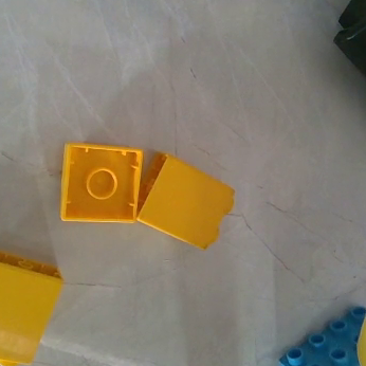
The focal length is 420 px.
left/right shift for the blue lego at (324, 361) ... right: 9.6 cm
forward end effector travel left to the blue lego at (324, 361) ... 9.1 cm
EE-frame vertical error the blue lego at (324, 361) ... down: 11.8 cm
